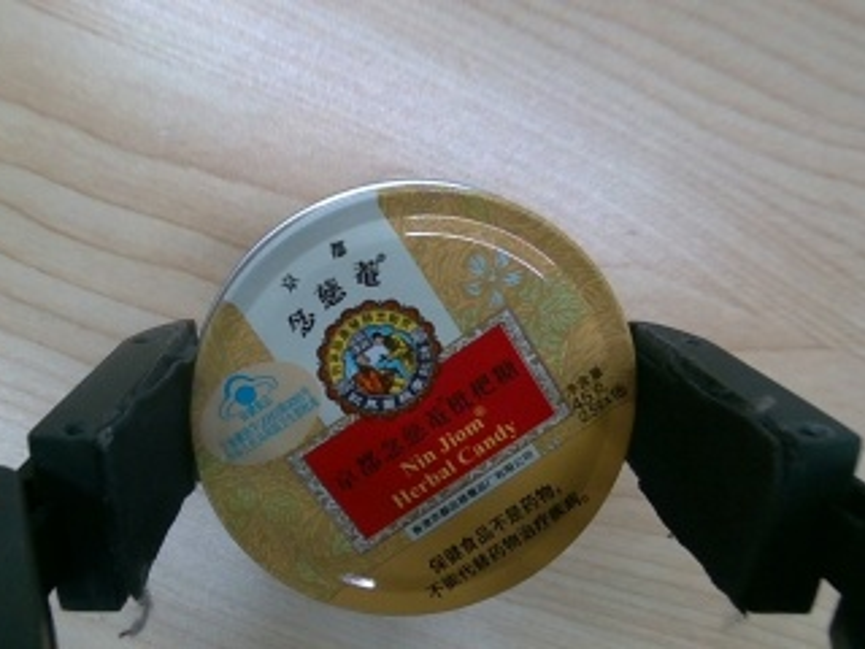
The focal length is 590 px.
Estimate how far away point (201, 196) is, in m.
0.119
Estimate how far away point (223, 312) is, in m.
0.073
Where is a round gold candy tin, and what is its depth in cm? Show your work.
Location: (412, 404)
Edge pixels: (193, 398), (633, 398)
Apparent size = 633 - 193 = 440 px
Physical size ~ 6.0 cm
Distance = focal length * physical size / apparent size = 590 * 6.0 / 440 = 8.0 cm
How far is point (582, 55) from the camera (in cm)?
12.0
